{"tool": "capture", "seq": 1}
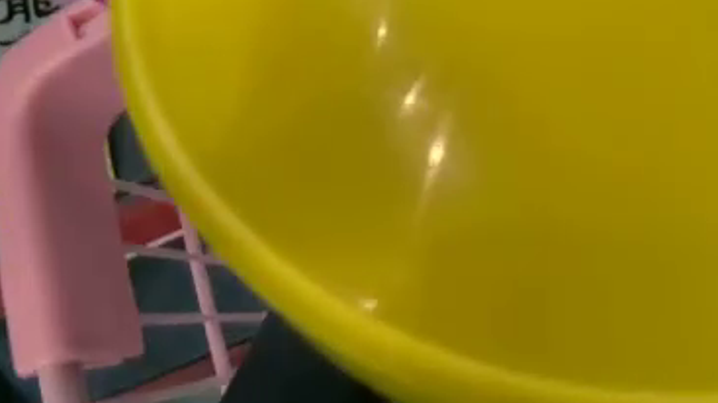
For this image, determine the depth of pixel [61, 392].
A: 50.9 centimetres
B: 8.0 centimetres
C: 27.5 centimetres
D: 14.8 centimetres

D

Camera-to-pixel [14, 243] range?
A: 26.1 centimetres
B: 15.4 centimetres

B

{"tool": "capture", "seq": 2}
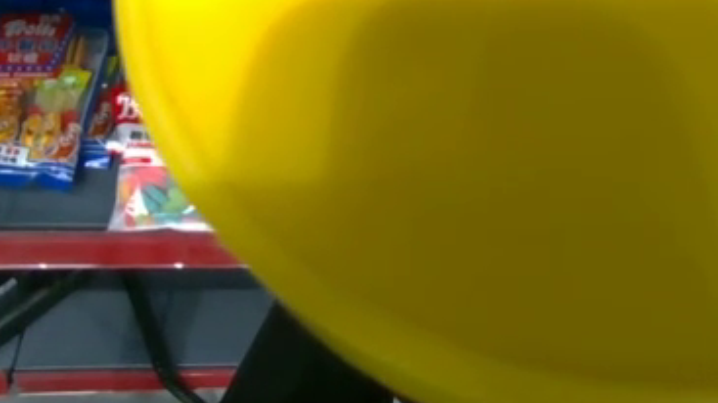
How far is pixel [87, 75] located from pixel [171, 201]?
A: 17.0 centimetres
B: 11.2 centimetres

A

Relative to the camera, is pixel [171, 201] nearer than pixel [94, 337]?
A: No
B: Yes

B

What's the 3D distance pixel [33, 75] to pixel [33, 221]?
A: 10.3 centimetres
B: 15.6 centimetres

B

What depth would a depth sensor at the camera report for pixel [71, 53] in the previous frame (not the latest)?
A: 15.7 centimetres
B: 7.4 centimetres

A

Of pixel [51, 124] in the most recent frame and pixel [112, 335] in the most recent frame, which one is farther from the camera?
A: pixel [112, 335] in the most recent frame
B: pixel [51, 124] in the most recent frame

A

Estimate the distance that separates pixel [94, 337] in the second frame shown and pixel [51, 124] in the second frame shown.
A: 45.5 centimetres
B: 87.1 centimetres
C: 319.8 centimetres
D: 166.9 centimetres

A

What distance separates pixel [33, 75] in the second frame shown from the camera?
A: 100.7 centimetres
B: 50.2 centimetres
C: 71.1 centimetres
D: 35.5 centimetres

C

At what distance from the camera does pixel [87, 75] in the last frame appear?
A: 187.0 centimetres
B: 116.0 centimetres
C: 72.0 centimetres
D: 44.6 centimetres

C

